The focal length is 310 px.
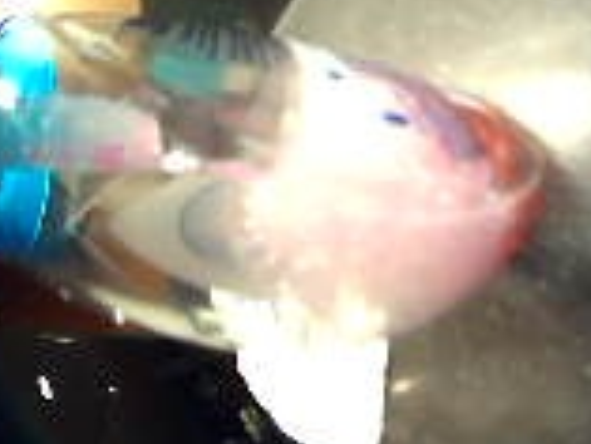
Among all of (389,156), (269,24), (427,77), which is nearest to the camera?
(389,156)

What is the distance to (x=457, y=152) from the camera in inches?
2.29

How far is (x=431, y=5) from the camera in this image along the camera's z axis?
124 mm

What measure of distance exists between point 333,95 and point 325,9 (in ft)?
0.83

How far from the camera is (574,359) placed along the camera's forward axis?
7.5 centimetres

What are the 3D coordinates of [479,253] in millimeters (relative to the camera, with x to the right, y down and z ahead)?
(43, 9, 64)

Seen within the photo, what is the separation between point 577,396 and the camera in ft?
0.24

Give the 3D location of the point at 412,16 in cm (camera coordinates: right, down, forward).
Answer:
(6.0, -11.6, 13.9)

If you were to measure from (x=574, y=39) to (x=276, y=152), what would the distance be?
0.11m

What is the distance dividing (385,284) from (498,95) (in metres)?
0.10

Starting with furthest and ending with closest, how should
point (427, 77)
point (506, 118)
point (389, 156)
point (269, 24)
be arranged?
point (269, 24)
point (427, 77)
point (506, 118)
point (389, 156)

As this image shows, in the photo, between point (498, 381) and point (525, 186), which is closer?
point (525, 186)

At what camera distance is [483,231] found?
2.41 inches

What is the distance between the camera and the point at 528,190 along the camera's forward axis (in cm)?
7.2

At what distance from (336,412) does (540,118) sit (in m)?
0.27

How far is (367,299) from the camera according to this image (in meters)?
0.05

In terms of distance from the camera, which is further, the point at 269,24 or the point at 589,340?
the point at 269,24

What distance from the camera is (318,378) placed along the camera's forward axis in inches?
10.53

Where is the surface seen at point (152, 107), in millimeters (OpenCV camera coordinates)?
(-24, -16, 45)

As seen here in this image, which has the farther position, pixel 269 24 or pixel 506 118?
pixel 269 24

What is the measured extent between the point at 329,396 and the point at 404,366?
11.5 centimetres

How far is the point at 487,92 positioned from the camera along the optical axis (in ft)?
0.33

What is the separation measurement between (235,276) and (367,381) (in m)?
0.19
